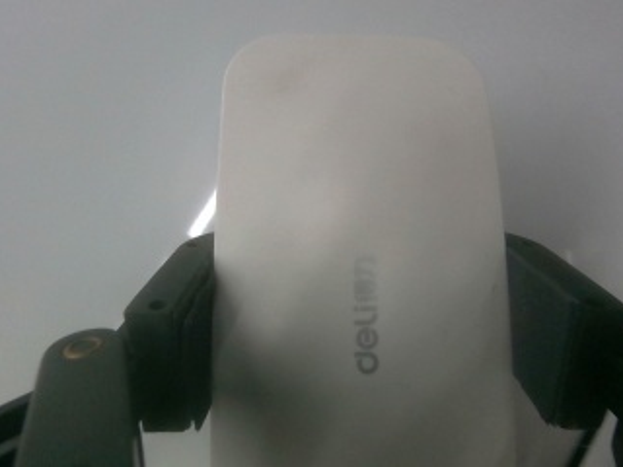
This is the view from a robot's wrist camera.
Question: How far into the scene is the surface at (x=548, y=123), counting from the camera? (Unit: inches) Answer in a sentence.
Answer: It's 4.9 inches away.

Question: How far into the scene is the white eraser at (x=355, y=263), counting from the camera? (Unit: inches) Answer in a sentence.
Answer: It's 3.4 inches away.

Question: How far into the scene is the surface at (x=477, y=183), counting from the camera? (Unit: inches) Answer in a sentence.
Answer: It's 3.6 inches away.

